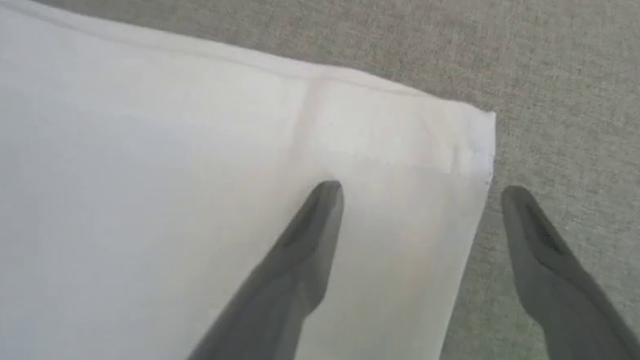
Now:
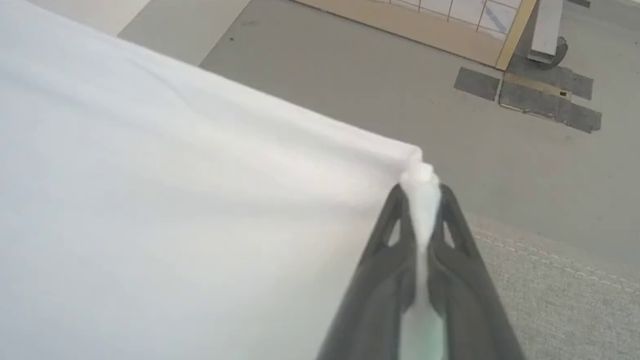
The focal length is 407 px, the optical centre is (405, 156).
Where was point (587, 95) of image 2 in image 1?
out of view
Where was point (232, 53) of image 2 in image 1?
out of view
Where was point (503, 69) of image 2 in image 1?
out of view
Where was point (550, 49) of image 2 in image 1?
out of view
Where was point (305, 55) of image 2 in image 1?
out of view
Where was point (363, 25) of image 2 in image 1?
out of view
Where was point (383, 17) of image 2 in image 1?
out of view
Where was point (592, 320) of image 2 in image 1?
out of view
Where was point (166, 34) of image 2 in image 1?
out of view
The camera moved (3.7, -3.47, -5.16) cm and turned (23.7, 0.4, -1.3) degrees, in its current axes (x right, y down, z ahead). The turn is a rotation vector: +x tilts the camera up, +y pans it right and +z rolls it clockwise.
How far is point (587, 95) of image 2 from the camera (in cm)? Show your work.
Match in image 1: out of view, so can't triangulate
Depth by eye ≈ 69.5 cm
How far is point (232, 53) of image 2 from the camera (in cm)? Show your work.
Match in image 1: out of view, so can't triangulate
Depth by eye ≈ 68.6 cm
